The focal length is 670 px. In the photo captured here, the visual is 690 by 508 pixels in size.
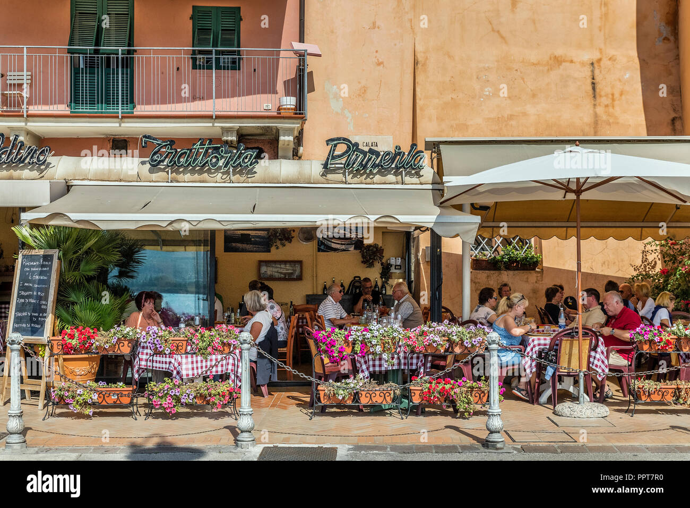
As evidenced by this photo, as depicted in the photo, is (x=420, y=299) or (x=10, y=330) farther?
(x=420, y=299)

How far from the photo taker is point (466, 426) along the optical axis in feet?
23.7

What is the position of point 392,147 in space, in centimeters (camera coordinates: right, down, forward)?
(102, -227, 1448)

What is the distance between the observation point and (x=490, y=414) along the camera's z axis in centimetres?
643

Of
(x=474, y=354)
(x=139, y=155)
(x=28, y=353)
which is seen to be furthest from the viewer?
(x=139, y=155)

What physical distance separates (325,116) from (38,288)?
7.52 metres

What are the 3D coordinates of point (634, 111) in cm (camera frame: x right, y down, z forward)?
(614, -302, 1430)

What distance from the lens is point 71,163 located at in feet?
32.5

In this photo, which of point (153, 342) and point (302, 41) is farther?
point (302, 41)

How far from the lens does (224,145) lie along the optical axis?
10055 mm

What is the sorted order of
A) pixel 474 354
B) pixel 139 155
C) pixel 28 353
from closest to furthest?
1. pixel 474 354
2. pixel 28 353
3. pixel 139 155

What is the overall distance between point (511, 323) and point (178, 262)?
4.89m

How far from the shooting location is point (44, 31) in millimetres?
13523

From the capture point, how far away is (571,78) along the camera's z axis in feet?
47.0

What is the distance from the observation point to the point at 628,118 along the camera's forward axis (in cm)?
1424

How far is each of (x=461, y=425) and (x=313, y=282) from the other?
8.00 metres

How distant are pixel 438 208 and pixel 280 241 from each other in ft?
21.5

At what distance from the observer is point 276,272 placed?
14.8 m

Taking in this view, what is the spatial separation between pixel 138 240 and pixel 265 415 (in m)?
3.74

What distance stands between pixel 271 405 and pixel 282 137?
5.89 metres

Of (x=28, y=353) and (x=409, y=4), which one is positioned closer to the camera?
(x=28, y=353)

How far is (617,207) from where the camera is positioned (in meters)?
11.2

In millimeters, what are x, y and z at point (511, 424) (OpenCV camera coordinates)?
(1802, 1842, 7281)
